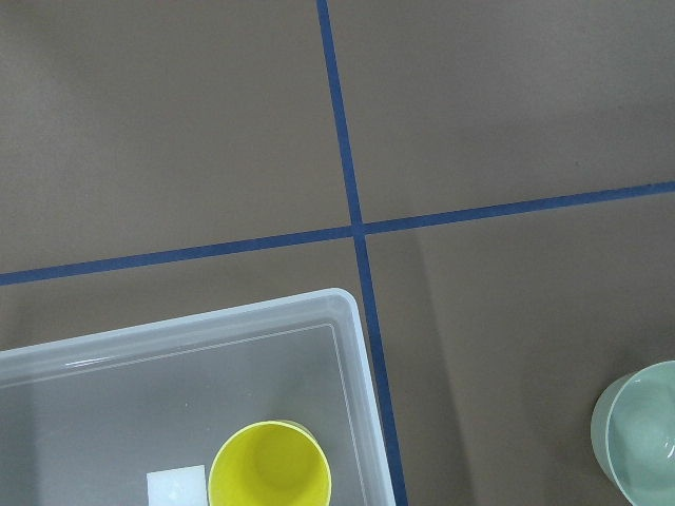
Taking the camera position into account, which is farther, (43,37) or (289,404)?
(43,37)

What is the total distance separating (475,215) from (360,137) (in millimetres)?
123

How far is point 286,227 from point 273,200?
26mm

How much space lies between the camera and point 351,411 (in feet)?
1.302

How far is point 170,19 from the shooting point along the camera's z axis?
1.510 ft

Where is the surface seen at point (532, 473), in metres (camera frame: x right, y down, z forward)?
(0.155, 0.174, 0.391)

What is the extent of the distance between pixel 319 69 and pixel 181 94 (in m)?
0.127

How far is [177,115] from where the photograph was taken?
0.443m

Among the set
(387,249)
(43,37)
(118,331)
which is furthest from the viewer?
(43,37)

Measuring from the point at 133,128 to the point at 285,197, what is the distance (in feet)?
0.497

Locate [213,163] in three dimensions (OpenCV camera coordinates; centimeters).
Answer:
(-11.0, -8.2, 43.5)

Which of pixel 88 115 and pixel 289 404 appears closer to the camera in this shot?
pixel 289 404

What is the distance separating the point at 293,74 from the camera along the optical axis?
45.2 cm

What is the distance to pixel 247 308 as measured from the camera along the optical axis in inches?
12.27

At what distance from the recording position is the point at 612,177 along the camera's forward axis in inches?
17.23

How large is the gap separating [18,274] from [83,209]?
76 mm

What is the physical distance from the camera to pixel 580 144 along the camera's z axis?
44.3 centimetres

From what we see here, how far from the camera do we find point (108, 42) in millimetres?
455

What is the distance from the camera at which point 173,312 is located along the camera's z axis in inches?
16.16

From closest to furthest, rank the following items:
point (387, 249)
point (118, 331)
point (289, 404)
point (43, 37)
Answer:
point (118, 331), point (289, 404), point (387, 249), point (43, 37)

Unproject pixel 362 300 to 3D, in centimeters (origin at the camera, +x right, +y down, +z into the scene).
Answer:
(2.1, 3.8, 41.6)

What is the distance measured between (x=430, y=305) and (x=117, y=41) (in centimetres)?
37.4
